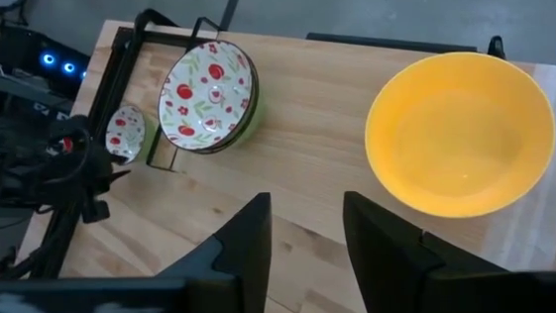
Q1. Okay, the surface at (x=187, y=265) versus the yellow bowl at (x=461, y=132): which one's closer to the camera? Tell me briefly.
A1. Going with the surface at (x=187, y=265).

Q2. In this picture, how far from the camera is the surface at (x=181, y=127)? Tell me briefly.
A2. Roughly 35.7 cm from the viewpoint.

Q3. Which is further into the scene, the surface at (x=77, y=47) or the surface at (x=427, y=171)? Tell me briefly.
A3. The surface at (x=77, y=47) is more distant.

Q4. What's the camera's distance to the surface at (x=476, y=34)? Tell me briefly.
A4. Close to 112.7 cm.

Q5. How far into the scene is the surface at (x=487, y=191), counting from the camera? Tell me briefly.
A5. Maybe 23.3 cm.

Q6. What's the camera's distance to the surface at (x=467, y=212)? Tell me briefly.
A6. Somewhere near 21.0 cm.

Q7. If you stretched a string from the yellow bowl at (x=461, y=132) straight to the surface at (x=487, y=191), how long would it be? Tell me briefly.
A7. Estimated: 5.2 cm.

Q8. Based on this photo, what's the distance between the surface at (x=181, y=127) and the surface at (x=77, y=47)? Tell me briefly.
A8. Looks like 275.5 cm.

